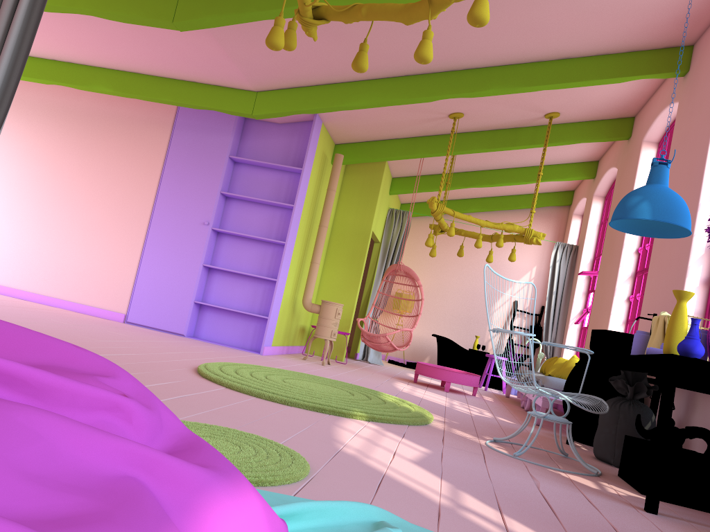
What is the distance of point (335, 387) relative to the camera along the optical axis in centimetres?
524

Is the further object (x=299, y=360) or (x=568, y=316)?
(x=568, y=316)

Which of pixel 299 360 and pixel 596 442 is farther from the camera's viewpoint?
pixel 299 360

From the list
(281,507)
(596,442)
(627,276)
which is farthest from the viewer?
(627,276)

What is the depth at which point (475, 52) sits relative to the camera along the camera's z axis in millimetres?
6252

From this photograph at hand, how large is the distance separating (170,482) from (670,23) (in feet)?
21.0

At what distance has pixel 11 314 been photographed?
230 inches

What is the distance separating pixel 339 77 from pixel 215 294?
3.11 m

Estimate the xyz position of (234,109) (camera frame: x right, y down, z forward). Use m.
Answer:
(-1.36, -1.86, 6.96)

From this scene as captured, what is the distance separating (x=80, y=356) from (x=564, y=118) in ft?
26.2

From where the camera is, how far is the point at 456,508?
240cm

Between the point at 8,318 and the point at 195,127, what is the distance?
3458 millimetres

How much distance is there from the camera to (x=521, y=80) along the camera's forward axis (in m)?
6.51

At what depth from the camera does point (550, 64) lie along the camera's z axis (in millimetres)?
6480

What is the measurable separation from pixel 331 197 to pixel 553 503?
5.96 meters

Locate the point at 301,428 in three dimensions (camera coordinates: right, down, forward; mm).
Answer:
(-288, 843, 3334)

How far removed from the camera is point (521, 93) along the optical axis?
7336 mm

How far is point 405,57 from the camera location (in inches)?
247

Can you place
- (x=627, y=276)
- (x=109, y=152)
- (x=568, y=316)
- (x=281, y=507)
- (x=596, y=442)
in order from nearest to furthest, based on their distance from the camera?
(x=281, y=507)
(x=596, y=442)
(x=627, y=276)
(x=109, y=152)
(x=568, y=316)

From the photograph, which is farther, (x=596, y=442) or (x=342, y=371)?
(x=342, y=371)

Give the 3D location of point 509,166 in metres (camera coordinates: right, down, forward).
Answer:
(2.62, -1.80, 10.38)

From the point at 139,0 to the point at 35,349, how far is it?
179 inches

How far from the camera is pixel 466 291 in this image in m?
12.5
